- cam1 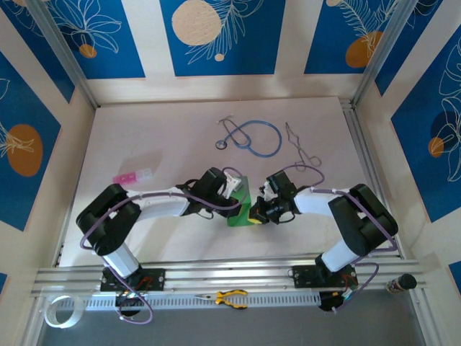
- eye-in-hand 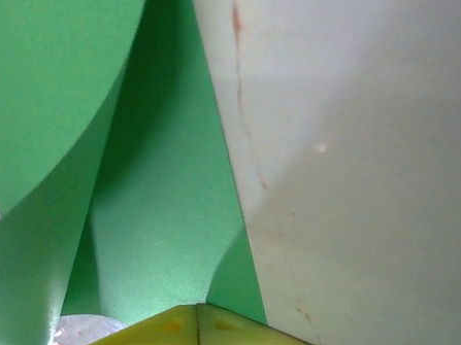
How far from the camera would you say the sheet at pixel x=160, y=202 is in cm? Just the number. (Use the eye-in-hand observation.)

8.0

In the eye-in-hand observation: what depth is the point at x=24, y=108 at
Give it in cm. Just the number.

9.9

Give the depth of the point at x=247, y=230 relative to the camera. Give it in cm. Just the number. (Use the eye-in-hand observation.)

6.9

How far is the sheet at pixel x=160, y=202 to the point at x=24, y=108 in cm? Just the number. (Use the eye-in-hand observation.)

4.8

